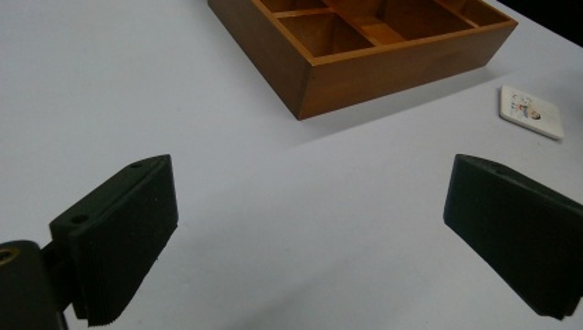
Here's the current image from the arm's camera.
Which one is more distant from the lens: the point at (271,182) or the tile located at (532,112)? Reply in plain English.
The tile located at (532,112) is further away.
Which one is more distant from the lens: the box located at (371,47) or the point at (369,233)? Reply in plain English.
The box located at (371,47) is further away.
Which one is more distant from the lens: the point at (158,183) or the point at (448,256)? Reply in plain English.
The point at (448,256) is further away.
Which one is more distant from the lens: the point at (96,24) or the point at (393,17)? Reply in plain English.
The point at (393,17) is further away.
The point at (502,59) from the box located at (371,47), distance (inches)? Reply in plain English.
9.4 inches
